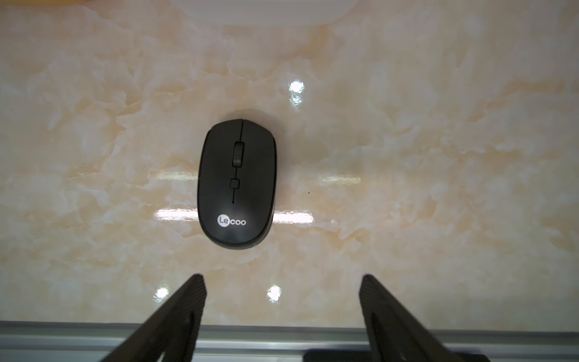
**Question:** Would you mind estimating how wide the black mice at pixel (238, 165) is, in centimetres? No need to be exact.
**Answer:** About 6 cm across.

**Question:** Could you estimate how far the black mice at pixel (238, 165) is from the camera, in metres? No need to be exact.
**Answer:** Approximately 0.14 m.

